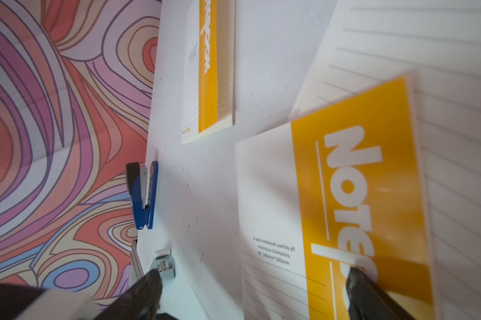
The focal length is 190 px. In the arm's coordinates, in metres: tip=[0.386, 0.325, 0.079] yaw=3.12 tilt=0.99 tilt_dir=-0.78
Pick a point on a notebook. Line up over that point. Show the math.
Notebook: pixel (467, 45)
Where the gripper would land: (319, 257)
Offset right in the image: about 0.081 m
Offset up in the image: about 0.099 m
Image right, in the arm's axes = (cos(yaw), sin(yaw)) = (cos(3.12), sin(3.12)) = (-1.000, 0.022)
Image up, in the arm's axes = (-sin(yaw), cos(yaw)) = (-0.022, -1.000)
Move = offset right * image right + offset up * image up = 0.081 * (-1.000, 0.022) + 0.099 * (-0.022, -1.000) = (-0.083, -0.097) m
Goal = tip + move = (0.386, 0.325) + (-0.083, -0.097) = (0.303, 0.228) m
Length of the move = sqrt((-0.083)^2 + (-0.097)^2) = 0.128 m
Lined up already (within 0.02 m)? 0.128 >= 0.02, so no
